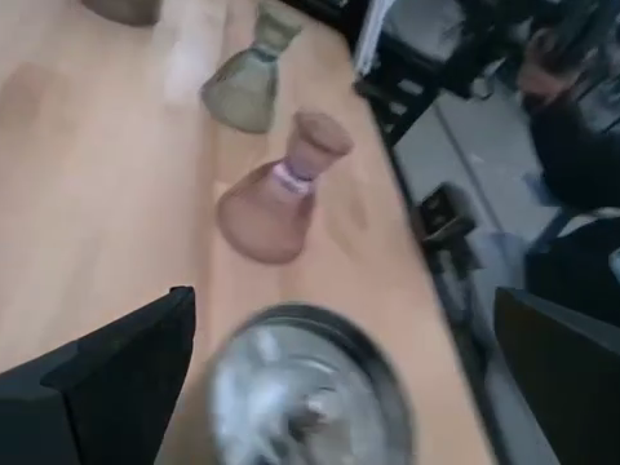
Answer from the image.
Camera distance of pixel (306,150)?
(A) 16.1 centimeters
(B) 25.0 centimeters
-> (B)
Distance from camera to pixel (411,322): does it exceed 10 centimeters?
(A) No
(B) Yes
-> (B)
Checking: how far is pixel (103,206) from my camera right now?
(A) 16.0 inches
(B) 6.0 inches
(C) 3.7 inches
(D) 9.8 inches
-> (D)
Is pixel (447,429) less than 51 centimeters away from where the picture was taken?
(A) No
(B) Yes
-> (B)
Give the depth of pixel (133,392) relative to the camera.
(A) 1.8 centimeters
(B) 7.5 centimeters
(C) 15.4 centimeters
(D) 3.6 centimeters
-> (B)
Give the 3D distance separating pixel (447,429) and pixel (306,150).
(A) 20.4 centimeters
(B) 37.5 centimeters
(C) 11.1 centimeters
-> (A)
